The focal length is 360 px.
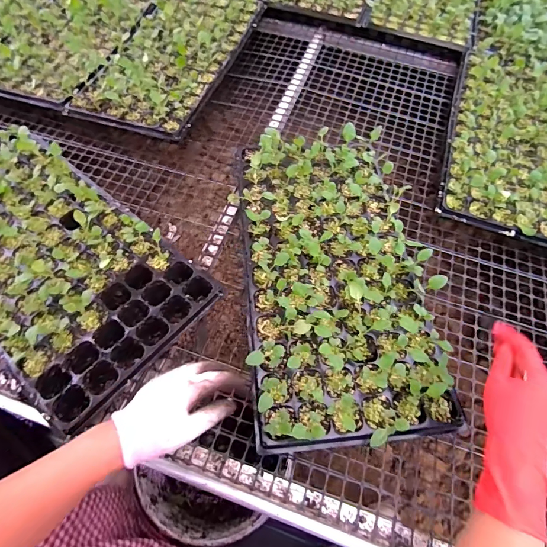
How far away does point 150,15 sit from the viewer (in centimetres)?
85.5

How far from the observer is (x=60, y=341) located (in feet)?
1.607

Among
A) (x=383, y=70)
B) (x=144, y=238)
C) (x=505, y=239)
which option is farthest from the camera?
(x=505, y=239)

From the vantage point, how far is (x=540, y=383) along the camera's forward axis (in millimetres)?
365

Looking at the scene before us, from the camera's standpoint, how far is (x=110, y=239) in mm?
555

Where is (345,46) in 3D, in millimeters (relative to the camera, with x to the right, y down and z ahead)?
(182, -575, 907)

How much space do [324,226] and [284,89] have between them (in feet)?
1.354

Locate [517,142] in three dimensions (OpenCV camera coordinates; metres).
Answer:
(0.494, -0.265, 0.726)

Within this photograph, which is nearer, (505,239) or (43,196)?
(43,196)

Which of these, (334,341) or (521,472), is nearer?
(521,472)

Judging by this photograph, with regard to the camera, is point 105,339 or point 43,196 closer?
point 105,339

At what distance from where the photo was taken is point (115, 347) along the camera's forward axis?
484 mm

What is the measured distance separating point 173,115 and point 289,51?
14.84 inches

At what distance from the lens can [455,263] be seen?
107.4 cm

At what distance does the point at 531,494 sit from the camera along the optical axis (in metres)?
0.329

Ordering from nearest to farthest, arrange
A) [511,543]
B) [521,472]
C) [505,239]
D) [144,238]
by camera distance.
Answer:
[511,543], [521,472], [144,238], [505,239]

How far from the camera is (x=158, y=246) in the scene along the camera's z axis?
0.550 metres

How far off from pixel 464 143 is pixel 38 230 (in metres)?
0.781

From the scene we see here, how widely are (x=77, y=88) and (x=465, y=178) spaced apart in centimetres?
79.9

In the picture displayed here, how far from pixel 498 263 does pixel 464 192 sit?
0.596 m

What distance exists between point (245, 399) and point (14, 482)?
0.865 ft

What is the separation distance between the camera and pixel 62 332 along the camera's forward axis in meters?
0.493

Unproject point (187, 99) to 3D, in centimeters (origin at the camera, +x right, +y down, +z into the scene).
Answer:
(-17.9, -36.5, 75.0)
